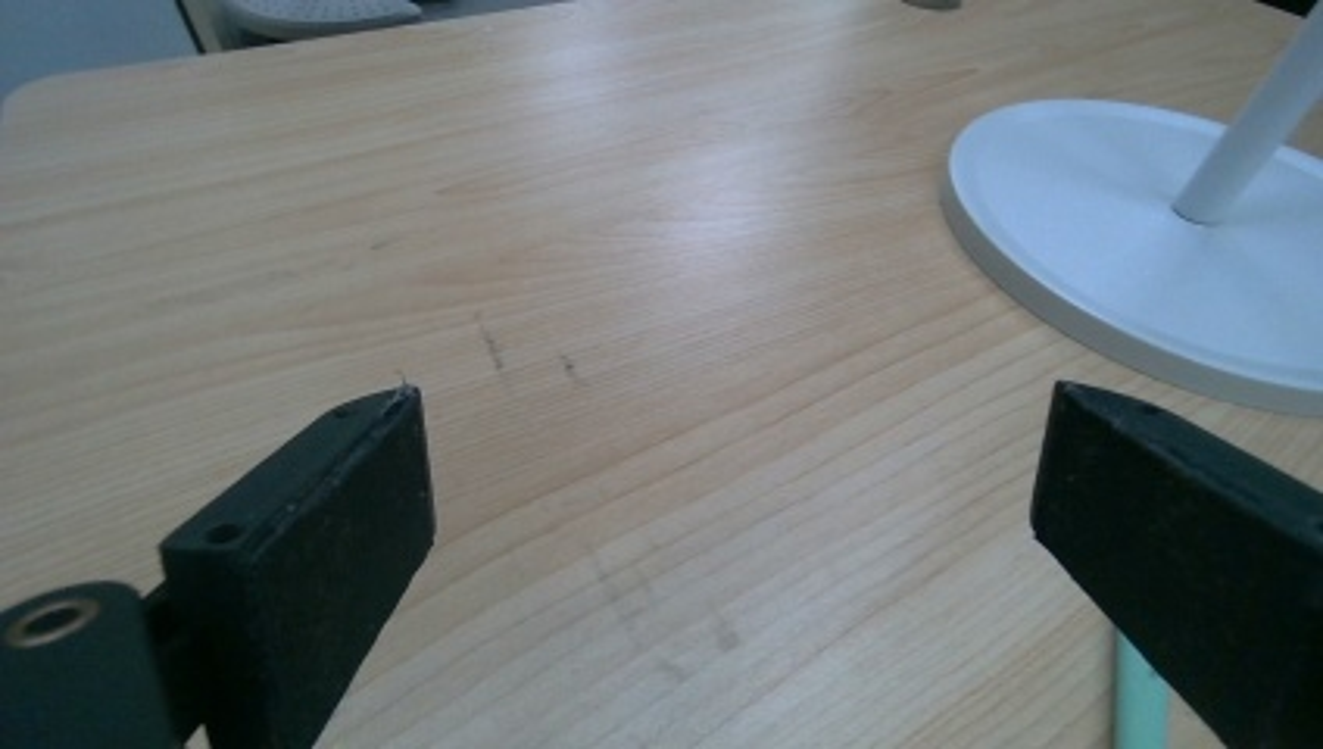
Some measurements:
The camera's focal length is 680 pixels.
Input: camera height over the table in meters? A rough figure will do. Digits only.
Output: 0.17
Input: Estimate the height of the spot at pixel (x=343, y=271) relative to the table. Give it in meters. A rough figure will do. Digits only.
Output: 0.00
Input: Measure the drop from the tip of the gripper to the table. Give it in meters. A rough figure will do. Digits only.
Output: 0.08
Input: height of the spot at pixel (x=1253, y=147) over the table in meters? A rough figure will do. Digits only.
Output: 0.05
